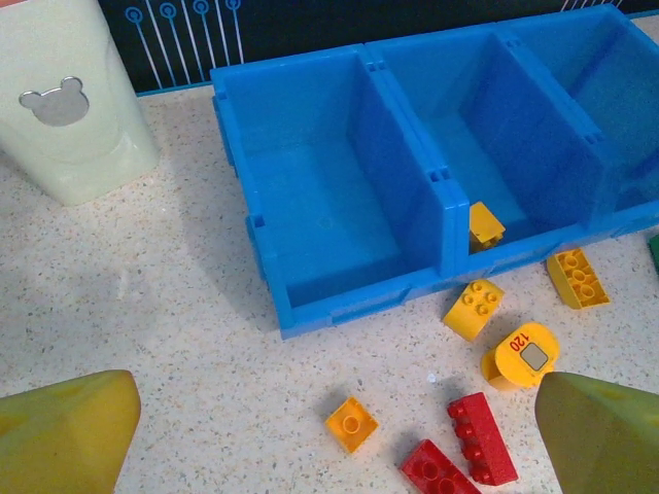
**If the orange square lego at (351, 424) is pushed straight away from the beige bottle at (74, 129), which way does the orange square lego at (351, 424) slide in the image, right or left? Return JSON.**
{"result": "right"}

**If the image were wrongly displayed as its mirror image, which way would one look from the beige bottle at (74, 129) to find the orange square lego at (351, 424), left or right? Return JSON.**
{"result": "left"}

